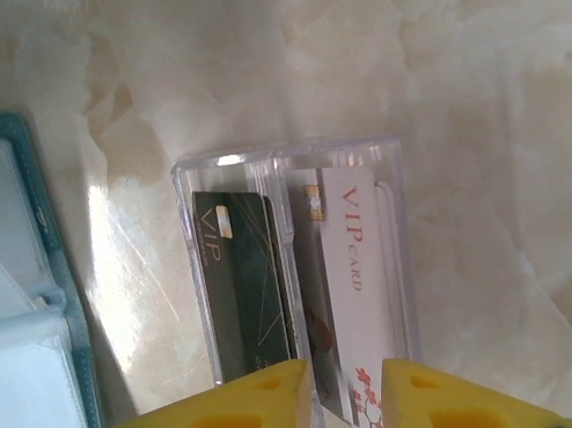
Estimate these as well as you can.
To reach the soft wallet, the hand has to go left.
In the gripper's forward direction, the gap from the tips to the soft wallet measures 6.2cm.
